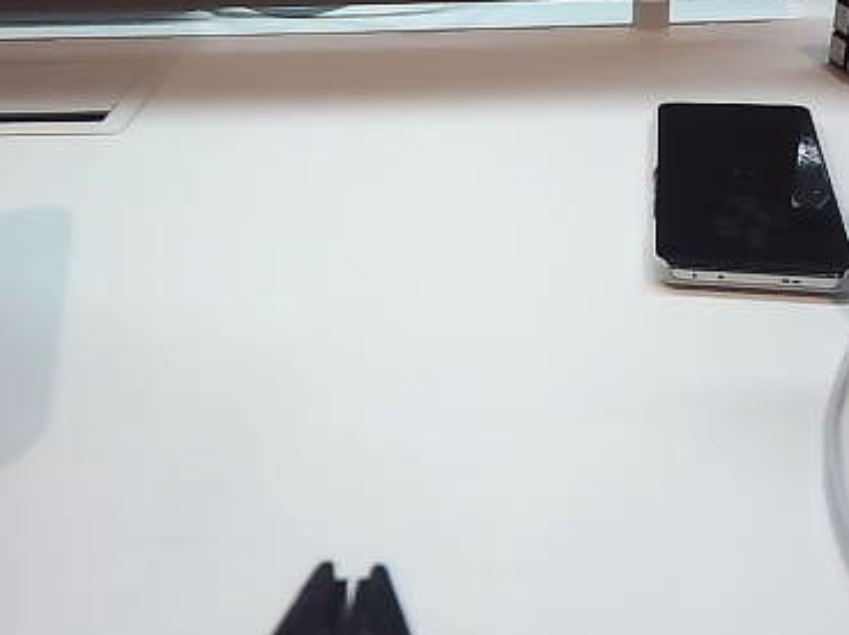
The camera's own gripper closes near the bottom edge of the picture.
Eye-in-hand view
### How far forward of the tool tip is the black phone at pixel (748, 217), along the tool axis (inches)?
around 11.8 in

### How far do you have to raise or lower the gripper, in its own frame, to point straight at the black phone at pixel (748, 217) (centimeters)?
down: 14.7 cm

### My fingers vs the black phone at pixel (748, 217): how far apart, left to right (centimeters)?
right: 12.3 cm

